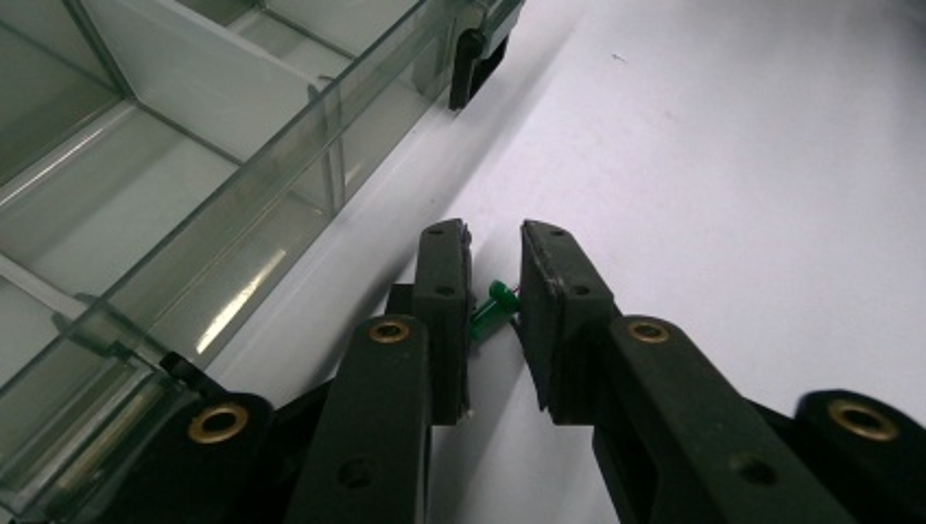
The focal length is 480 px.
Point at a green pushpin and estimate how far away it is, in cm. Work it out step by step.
Position in the image: (499, 308)
Endpoints: (480, 340), (509, 288)
Apparent size = √((509 − 480)² + (340 − 288)²) = 60 px
Real size ≈ 1.3 cm
Distance = focal length × real size ÷ apparent size = 480 × 1.3 ÷ 60 = 10.4 cm
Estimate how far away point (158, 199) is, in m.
0.111
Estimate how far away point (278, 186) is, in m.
0.081
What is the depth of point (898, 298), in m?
0.137
